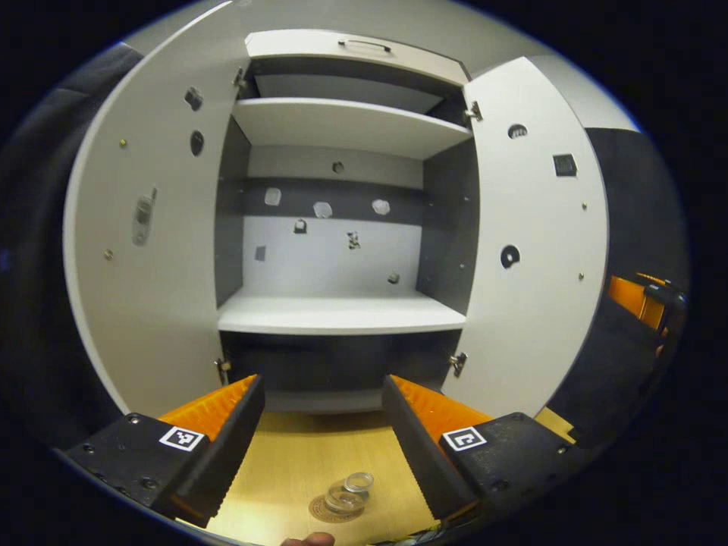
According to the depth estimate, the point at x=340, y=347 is 0.61 m from the camera.
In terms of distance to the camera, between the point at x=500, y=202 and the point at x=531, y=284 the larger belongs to the point at x=500, y=202.
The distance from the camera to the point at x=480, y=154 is 0.39 m.
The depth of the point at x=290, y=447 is 0.35 m.
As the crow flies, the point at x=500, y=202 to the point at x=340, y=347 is 0.53 m.
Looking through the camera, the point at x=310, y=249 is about 0.61 m away.
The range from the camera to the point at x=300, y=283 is 0.62 m.
